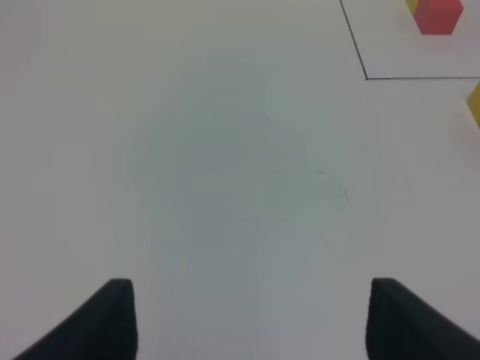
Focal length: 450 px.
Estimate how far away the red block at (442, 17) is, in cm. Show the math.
Real span ≈ 5.3 cm
Endpoints: (414, 17), (459, 17)
Span in pixels = 459 - 414 = 45 px
Distance = focal length × real span / span in pixels = 450 × 5.3 / 45 = 53.0 cm
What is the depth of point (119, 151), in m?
0.439
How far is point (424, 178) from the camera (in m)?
0.432
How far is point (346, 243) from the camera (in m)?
0.389
